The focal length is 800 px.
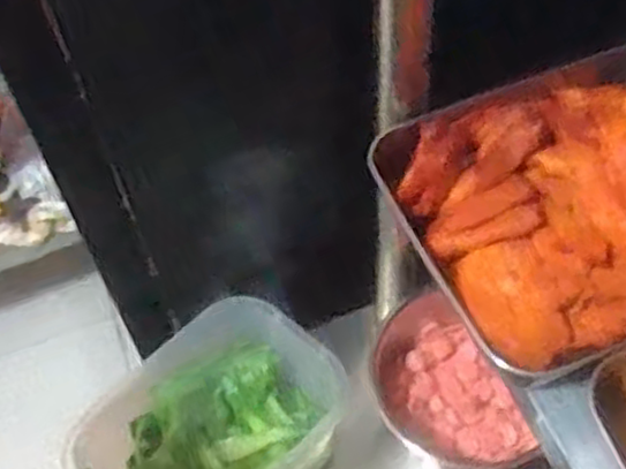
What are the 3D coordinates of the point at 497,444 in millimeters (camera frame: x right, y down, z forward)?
(149, 169, 643)

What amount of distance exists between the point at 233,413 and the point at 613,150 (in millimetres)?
375

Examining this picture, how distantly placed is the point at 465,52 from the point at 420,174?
40.9 cm

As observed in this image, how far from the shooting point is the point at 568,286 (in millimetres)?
458

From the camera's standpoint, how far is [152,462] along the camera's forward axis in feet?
2.172

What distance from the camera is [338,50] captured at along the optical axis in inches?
25.53

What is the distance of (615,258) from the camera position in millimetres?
465

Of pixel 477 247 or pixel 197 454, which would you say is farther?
pixel 197 454

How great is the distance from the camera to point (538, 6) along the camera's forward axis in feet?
2.617

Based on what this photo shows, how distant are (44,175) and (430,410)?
1124 mm

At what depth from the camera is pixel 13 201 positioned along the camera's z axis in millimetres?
1577

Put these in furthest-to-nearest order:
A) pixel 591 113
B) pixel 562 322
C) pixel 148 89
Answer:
1. pixel 148 89
2. pixel 591 113
3. pixel 562 322

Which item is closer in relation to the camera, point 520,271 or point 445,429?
point 520,271

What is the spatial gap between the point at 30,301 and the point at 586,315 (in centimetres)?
145.5

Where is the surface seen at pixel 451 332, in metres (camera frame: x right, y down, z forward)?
(0.119, 0.084, 0.687)

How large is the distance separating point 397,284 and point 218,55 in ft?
0.784

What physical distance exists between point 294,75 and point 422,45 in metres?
0.182

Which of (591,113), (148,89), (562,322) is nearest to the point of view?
(562,322)

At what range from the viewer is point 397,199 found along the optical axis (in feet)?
1.624

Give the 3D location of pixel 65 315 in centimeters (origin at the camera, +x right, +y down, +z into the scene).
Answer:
(-50.2, 16.3, 173.6)

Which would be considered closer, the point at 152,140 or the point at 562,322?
the point at 562,322

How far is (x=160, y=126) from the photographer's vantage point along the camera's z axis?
660mm

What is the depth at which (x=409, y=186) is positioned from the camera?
1.605 feet
